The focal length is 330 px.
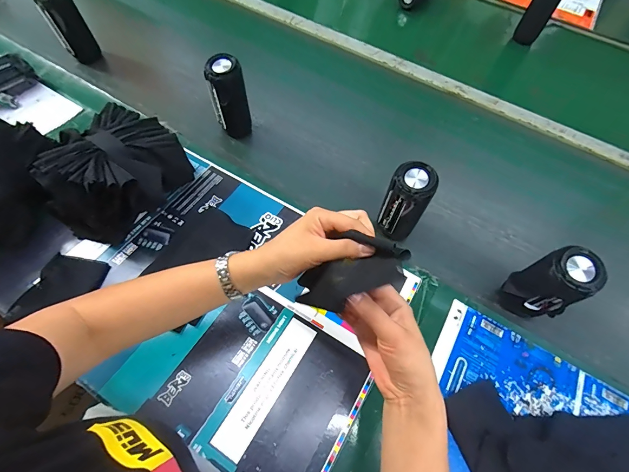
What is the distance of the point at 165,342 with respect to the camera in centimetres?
45.1

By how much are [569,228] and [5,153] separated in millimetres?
914

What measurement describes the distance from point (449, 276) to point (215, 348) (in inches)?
15.04

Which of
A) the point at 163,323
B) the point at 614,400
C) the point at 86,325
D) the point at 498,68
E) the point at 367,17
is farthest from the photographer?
the point at 367,17

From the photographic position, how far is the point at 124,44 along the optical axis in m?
1.065

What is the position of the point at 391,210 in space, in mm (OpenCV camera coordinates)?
(121, -40, 511)

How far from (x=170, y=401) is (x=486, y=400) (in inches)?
16.32

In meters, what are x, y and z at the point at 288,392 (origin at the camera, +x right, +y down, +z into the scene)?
(-0.034, 0.203, 0.425)

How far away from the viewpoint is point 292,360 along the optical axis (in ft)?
1.459

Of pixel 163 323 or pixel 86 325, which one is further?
pixel 163 323

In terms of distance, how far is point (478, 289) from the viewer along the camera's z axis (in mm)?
534

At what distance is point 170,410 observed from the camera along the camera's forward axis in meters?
0.402

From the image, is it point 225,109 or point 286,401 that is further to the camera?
point 225,109

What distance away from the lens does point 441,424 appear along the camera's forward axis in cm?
30.0

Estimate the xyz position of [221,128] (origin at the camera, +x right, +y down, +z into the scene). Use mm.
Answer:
(-186, -216, 653)

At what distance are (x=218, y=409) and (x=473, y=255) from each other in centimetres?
46.1

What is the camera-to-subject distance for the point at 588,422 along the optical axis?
426mm

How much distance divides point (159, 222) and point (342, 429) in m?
0.414

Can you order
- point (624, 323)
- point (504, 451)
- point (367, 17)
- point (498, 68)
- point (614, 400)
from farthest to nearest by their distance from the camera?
1. point (367, 17)
2. point (498, 68)
3. point (624, 323)
4. point (614, 400)
5. point (504, 451)

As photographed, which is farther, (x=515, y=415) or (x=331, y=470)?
(x=515, y=415)

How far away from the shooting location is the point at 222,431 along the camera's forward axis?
0.394m

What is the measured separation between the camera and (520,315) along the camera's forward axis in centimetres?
51.0

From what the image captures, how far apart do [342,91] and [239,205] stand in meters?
0.363
